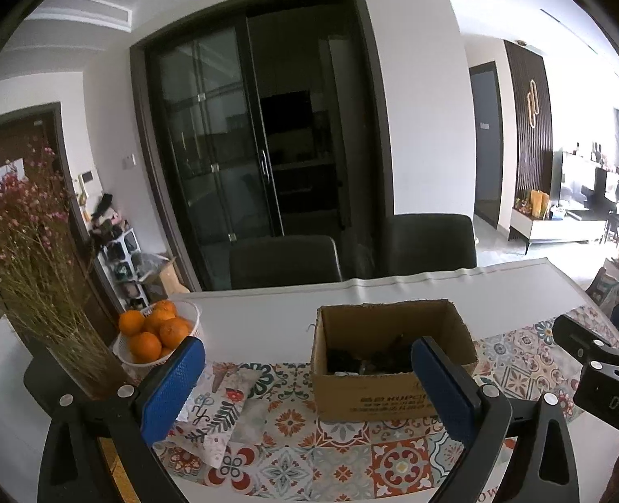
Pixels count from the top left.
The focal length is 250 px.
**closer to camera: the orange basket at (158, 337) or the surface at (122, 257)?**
The orange basket at (158, 337), it seems.

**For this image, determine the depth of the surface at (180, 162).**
1.49 meters from the camera.

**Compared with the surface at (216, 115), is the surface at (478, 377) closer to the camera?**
Yes.

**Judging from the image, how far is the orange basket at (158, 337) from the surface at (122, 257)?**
They're about 1.45 meters apart.

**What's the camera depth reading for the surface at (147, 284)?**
1.60 meters from the camera.

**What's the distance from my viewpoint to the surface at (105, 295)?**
I'd estimate 1.53 meters.

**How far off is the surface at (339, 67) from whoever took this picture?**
The camera is 1.30 meters from the surface at (339, 67).

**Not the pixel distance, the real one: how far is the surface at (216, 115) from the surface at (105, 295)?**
Estimated: 1.63 meters.

